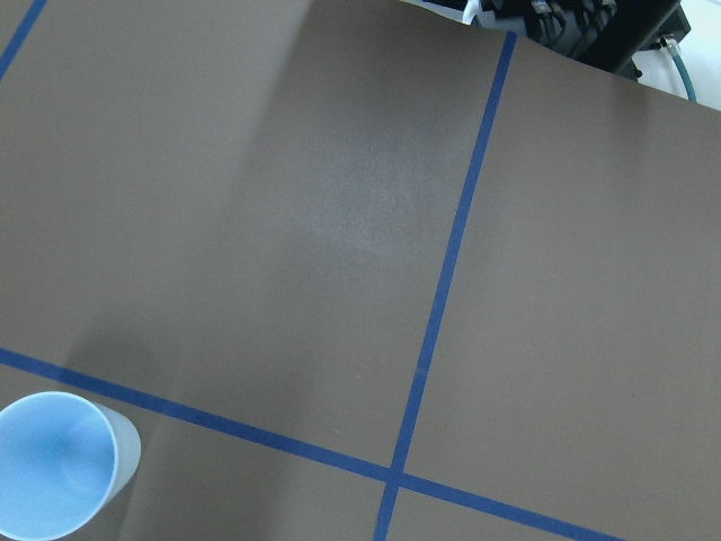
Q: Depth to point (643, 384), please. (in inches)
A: Roughly 16 inches.
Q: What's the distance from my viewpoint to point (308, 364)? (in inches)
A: Approximately 15 inches.
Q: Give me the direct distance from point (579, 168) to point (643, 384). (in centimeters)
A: Looks like 19 centimeters.
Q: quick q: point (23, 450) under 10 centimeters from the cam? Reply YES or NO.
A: NO.
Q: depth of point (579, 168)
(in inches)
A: It's about 18 inches away.
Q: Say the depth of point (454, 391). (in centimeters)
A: That's 40 centimeters.
